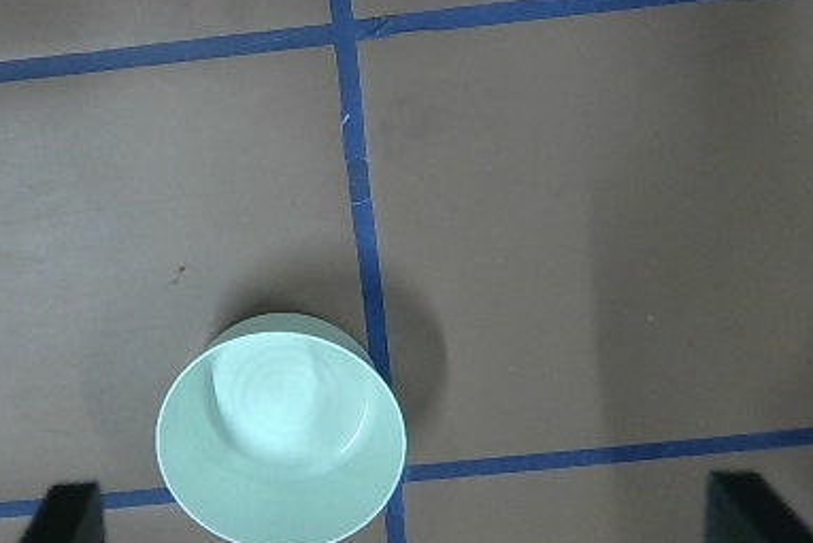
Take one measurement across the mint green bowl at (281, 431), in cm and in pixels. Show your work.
Real size ≈ 11.6 cm
Edge pixels: (199, 356), (366, 523)
Size in pixels = √((366 - 199)² + (523 - 356)²) = 236 px
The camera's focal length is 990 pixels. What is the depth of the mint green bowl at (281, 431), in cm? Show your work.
Depth = focal length · real size / size in pixels = 990 · 11.6 / 236 = 48.7 cm
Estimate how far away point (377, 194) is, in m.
0.478
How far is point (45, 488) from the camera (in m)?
0.528
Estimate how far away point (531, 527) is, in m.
0.529
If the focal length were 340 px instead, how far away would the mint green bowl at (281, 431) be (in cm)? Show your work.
Depth = focal length · real size / size in pixels = 340 · 11.6 / 236 = 16.7 cm
